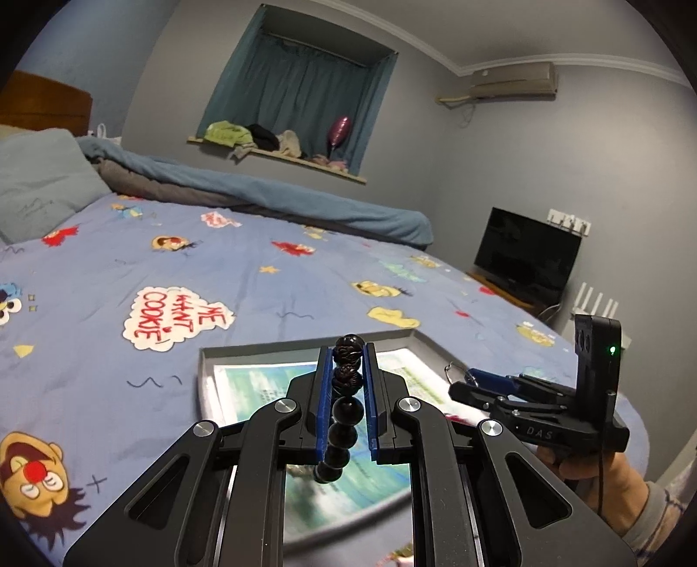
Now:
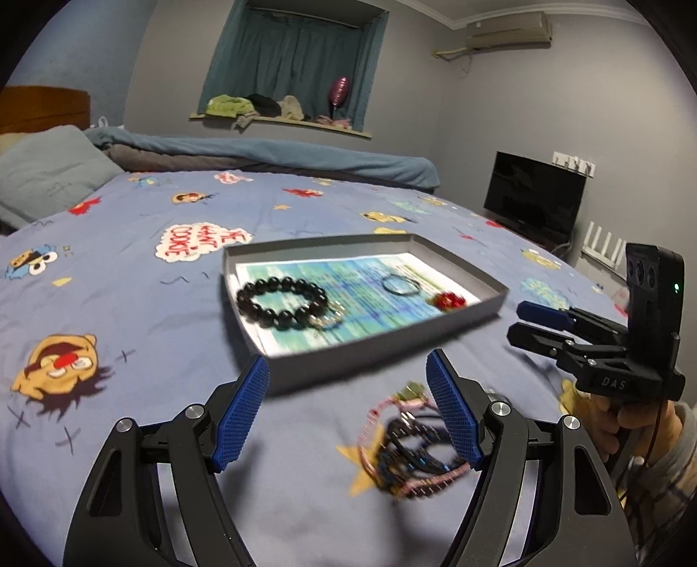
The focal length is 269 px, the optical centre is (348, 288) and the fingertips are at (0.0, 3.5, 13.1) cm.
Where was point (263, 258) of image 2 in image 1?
[246, 361]
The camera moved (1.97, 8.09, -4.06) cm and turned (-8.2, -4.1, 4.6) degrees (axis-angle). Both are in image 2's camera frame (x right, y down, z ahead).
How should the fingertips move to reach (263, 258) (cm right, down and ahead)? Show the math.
In image 1: (246, 361)
Lens distortion: too large to triangulate
Depth ~ 30.9 cm
Right of the camera ~ -10.2 cm
Down from the camera ~ -3.5 cm
Offset = (right, down, depth) - fingertips = (-10.2, -3.5, 30.9) - (0.0, 3.5, 13.1) = (-10.2, -7.0, 17.8) cm
Between the fingers? no
